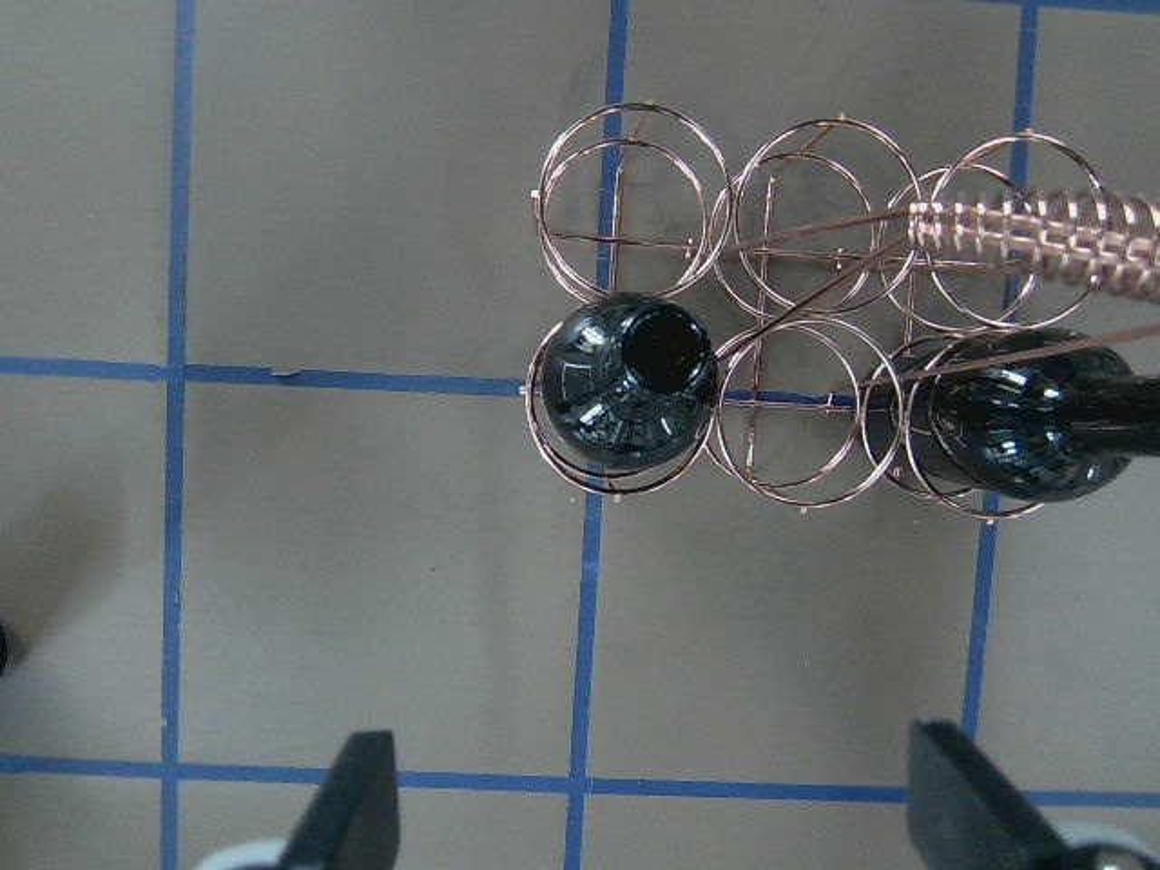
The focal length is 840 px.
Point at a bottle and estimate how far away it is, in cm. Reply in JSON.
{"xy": [629, 363], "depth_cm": 23.5}
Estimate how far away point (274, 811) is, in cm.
50.4
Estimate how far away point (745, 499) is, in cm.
49.7
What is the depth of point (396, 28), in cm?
46.8
